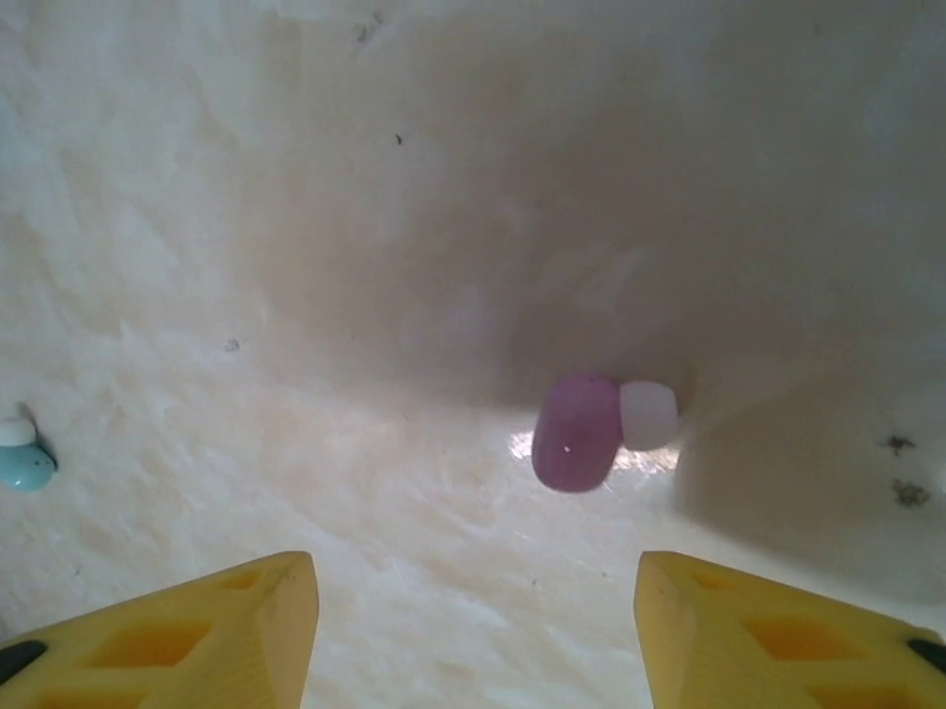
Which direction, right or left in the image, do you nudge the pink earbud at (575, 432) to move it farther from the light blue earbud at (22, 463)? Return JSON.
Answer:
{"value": "right"}
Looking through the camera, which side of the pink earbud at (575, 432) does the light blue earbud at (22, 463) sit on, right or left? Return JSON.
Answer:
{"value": "left"}
